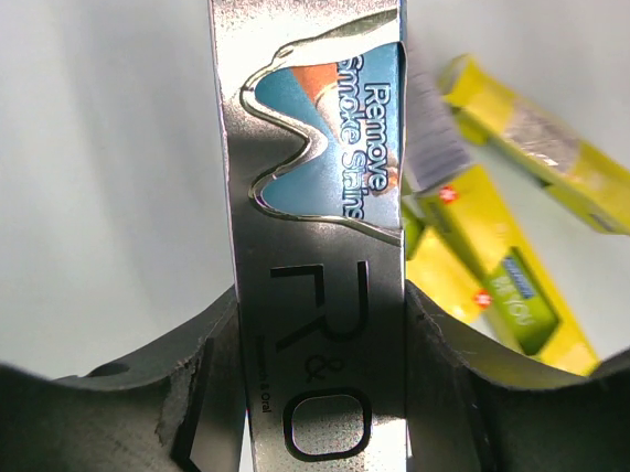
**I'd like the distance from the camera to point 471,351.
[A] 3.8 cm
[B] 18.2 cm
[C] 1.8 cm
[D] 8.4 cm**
[D] 8.4 cm

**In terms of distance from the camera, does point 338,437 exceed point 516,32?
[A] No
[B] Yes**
[A] No

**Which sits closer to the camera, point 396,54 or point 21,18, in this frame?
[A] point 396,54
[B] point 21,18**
[A] point 396,54

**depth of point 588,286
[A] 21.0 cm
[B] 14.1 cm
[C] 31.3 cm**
[C] 31.3 cm

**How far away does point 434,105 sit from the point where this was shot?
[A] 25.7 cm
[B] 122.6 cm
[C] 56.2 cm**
[A] 25.7 cm

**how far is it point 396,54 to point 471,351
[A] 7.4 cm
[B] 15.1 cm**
[A] 7.4 cm

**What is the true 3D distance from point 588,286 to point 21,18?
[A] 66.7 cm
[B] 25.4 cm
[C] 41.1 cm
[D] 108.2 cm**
[C] 41.1 cm

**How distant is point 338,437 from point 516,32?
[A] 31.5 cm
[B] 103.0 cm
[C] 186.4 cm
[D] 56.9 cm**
[A] 31.5 cm

